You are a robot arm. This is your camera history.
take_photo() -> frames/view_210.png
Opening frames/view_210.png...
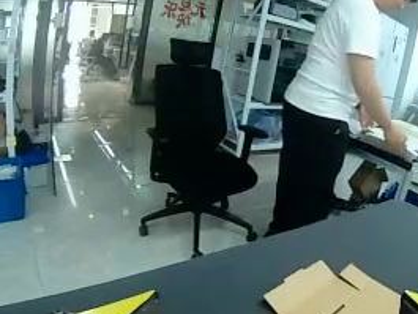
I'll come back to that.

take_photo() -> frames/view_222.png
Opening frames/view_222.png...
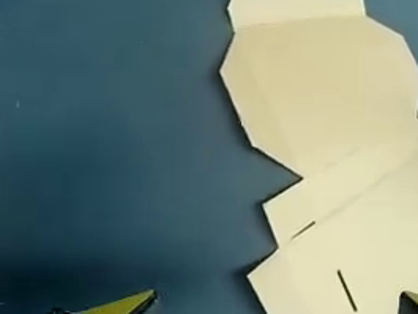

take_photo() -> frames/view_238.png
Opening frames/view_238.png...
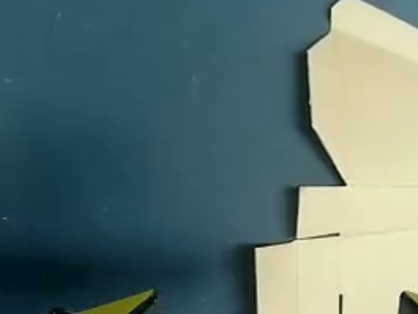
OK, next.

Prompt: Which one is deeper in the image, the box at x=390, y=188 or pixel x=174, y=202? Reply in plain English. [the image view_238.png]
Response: It's the box at x=390, y=188.

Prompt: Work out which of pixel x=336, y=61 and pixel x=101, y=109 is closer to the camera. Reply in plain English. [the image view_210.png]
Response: Going with pixel x=336, y=61.

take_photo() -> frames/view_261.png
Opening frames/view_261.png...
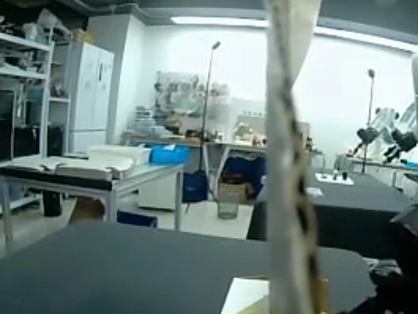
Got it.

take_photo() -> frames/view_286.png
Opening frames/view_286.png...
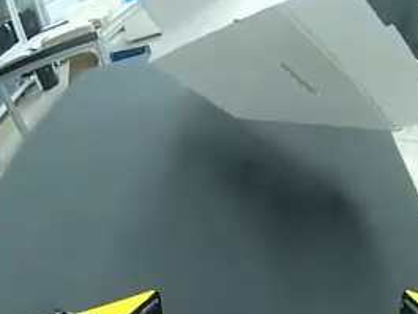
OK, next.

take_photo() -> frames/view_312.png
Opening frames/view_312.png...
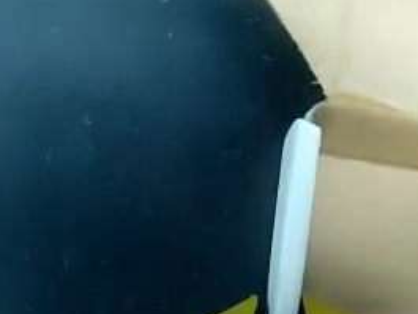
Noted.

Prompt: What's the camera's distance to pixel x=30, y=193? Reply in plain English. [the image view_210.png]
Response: The camera is 6.9 feet from pixel x=30, y=193.

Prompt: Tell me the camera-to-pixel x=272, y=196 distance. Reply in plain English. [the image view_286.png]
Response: 1.3 feet from the camera.

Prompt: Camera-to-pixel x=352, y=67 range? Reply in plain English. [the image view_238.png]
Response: 0.9 feet, roughly.

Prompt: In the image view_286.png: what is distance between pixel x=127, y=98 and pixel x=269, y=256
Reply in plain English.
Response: It comes to 1.6 feet.

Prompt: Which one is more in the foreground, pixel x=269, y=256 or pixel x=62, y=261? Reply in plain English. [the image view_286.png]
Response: Pixel x=269, y=256 is nearer.

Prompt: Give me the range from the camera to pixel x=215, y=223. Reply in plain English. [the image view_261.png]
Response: I'd estimate 11.0 feet.

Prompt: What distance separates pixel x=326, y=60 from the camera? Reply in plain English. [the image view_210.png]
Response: It's 3.9 feet away.

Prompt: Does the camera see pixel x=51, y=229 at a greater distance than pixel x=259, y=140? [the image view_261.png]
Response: No

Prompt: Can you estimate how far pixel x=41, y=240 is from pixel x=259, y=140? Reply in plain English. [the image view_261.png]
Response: It comes to 13.0 feet.

